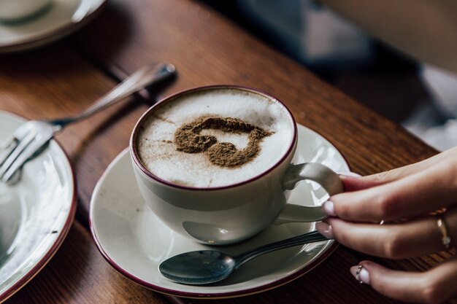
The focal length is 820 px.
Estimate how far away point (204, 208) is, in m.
0.453
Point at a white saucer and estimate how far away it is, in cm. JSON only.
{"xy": [160, 243], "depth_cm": 50.0}
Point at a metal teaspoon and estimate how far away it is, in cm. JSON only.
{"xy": [221, 260], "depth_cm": 47.6}
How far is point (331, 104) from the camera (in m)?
0.607
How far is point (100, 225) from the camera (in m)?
0.503
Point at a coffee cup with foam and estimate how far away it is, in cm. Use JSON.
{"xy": [222, 164], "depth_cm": 46.6}
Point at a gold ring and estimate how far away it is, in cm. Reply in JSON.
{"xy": [443, 230], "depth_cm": 42.2}
